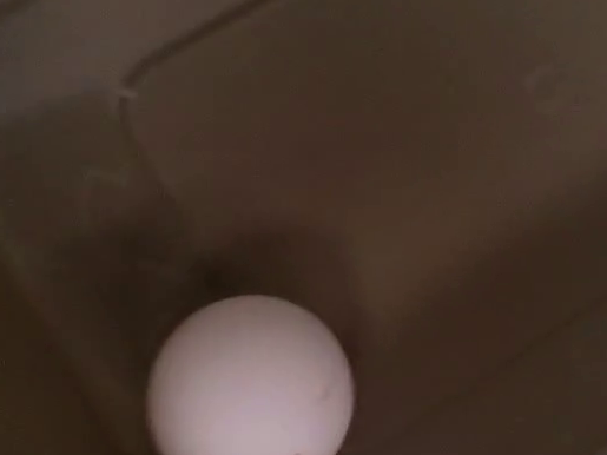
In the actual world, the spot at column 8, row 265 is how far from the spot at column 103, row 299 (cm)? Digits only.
2.0
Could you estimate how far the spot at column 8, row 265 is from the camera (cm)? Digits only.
22.0
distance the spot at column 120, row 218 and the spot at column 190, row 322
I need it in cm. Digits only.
3.3
